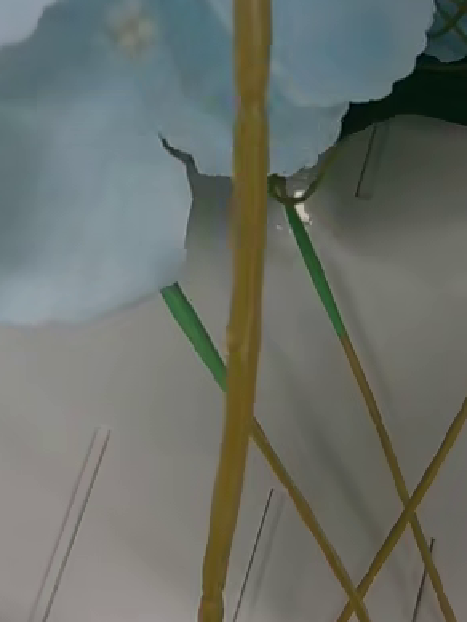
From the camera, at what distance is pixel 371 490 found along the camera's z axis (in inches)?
7.75

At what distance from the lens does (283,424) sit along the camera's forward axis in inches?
8.02

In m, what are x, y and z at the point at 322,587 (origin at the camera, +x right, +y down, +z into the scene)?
(0.027, 0.086, 0.189)

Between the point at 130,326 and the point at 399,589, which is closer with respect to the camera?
the point at 399,589

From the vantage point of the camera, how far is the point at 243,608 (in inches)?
7.41

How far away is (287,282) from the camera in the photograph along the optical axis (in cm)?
21.8

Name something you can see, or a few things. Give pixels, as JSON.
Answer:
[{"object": "blue flowers", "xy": [55, 112]}]

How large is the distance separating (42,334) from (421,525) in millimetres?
140

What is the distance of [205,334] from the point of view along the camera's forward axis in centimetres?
21.1

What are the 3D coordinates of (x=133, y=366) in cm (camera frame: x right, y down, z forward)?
(-3.4, 1.9, 21.1)

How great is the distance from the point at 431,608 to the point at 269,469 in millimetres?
64

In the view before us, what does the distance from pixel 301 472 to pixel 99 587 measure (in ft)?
0.242

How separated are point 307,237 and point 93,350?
0.274 ft

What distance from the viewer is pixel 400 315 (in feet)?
0.698

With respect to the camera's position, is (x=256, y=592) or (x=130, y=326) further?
(x=130, y=326)

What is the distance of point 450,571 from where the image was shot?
0.622 feet

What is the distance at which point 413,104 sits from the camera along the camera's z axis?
224mm

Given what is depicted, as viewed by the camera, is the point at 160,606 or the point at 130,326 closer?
the point at 160,606
